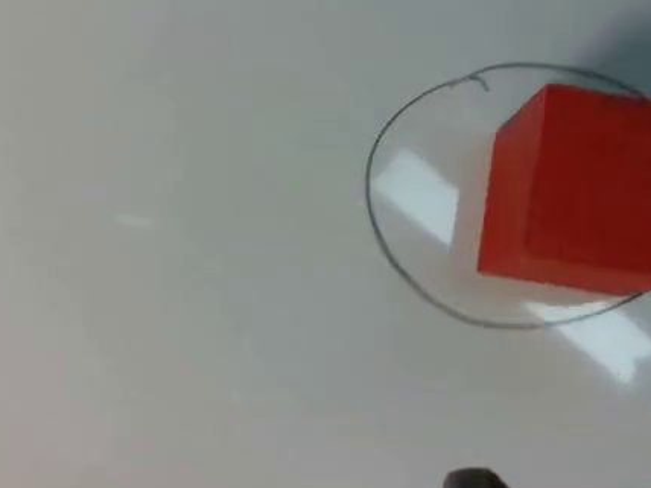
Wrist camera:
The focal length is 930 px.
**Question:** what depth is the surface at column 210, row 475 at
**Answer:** 29.1cm

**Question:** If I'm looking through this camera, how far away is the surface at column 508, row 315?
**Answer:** 30.5cm

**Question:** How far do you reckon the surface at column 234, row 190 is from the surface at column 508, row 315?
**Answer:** 9.9cm

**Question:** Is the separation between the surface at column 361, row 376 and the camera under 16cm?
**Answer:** no

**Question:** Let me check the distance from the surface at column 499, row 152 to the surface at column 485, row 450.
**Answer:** 9.6cm

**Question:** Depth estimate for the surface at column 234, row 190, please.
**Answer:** 30.7cm

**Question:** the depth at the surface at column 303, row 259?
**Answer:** 30.4cm

